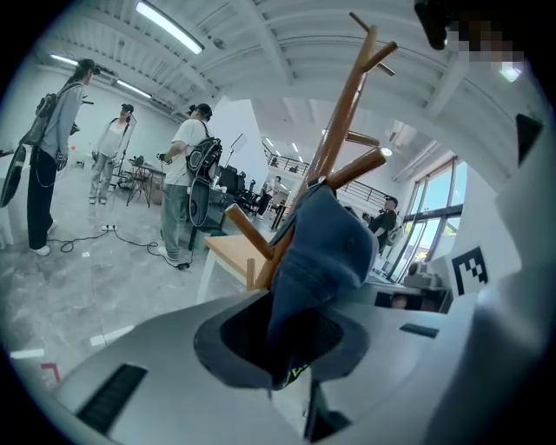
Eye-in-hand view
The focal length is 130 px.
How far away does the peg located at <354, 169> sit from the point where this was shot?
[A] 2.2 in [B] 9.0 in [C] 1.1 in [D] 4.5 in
[D]
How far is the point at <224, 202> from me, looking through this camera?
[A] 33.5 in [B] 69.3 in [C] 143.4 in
[B]
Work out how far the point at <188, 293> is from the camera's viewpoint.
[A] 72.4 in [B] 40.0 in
[B]
